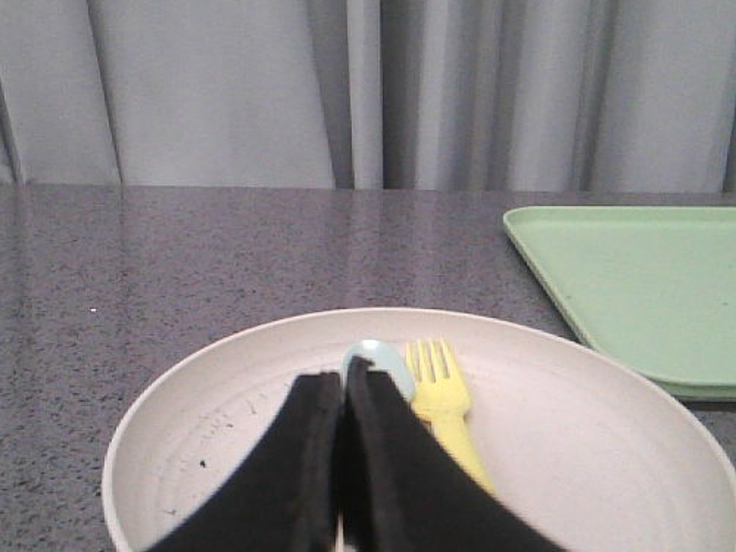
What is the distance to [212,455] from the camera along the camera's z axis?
0.269m

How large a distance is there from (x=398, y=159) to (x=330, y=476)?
58.5 centimetres

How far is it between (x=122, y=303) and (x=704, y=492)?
0.300 metres

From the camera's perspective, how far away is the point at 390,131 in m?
0.648

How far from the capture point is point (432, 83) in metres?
0.616

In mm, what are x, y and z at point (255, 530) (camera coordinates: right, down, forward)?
(-11, 25, 72)

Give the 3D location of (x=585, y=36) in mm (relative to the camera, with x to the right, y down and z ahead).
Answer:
(184, -204, 617)

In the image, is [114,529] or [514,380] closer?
[114,529]

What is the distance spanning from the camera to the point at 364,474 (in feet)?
0.303

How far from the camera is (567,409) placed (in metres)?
0.298

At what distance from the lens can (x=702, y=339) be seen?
37.3cm

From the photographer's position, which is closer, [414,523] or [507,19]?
[414,523]

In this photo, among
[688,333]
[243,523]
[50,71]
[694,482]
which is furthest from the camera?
[50,71]

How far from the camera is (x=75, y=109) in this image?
0.613 m

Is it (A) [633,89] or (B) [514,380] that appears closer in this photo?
(B) [514,380]

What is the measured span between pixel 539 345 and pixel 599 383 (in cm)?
3.1

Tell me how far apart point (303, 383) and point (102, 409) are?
0.218 meters

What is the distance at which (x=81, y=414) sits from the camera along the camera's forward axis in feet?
0.980

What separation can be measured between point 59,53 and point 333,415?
584mm

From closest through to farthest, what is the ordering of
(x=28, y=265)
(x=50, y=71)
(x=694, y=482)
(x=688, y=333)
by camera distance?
1. (x=694, y=482)
2. (x=688, y=333)
3. (x=28, y=265)
4. (x=50, y=71)

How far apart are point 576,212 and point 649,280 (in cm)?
11.6

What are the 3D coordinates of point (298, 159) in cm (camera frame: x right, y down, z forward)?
(-6.2, -10.4, 63.8)

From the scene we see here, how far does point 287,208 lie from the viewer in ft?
1.927
